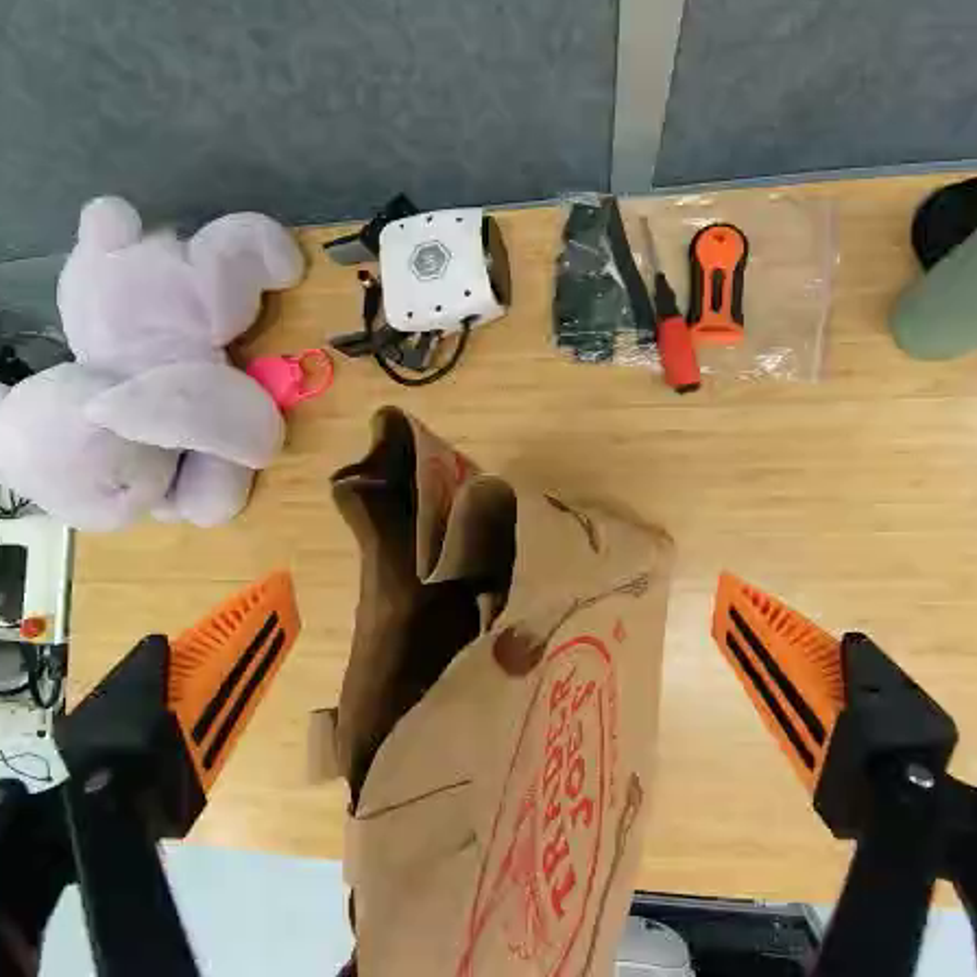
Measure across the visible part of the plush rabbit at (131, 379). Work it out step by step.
Actual size ≈ 23.9 cm
Edges: (114, 525), (148, 235)
Size in the image = √((148 − 114)² + (525 − 235)²) = 292 px
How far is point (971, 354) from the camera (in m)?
0.430
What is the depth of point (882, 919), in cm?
8.0
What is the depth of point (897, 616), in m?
0.420
